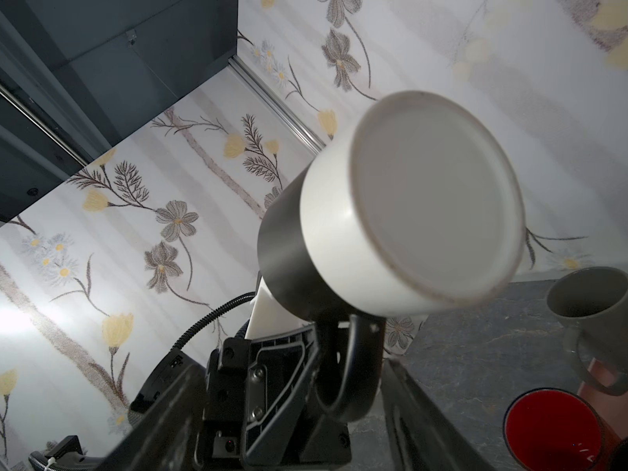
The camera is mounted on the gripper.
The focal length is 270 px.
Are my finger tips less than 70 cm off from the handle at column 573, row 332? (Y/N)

Y.

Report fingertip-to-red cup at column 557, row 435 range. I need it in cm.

40.3 cm.

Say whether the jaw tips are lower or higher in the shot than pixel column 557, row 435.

Higher.

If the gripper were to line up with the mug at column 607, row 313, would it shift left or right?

Right.

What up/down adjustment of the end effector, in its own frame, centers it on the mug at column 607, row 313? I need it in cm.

11.6 cm down.

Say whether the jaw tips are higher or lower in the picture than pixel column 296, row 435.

Higher.

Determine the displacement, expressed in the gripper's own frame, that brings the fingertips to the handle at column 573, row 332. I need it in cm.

32.3 cm to the right / 15.0 cm down / 15.4 cm forward.

